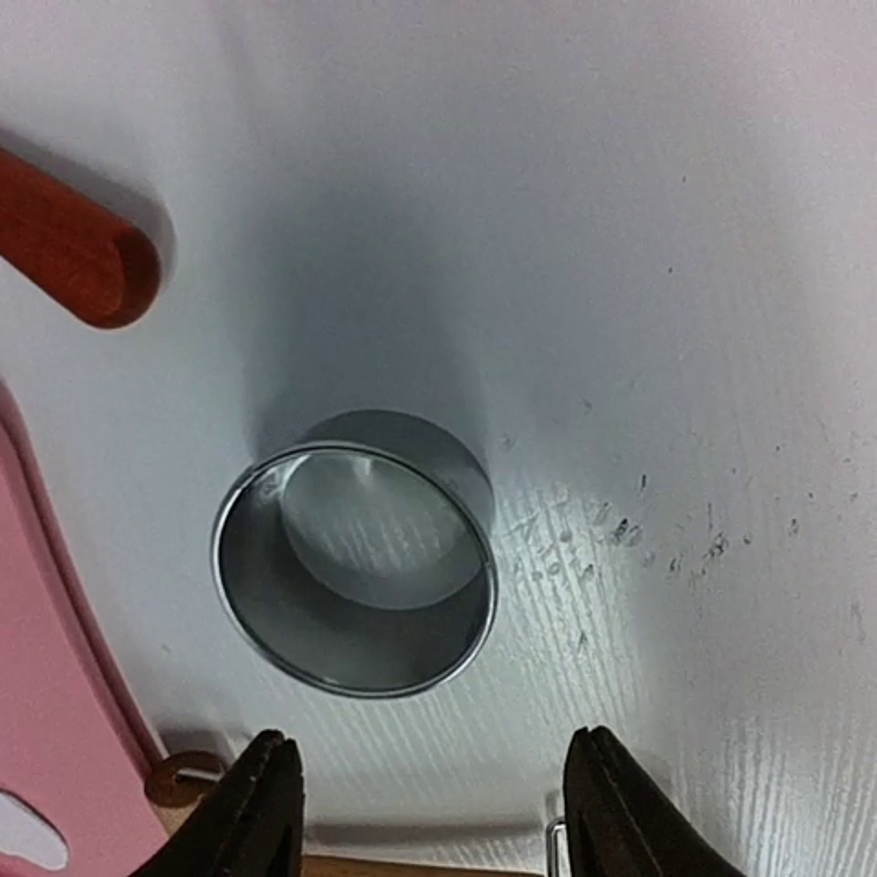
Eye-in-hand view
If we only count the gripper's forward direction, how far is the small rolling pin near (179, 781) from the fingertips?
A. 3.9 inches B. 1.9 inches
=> B.
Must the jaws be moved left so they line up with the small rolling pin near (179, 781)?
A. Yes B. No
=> A.
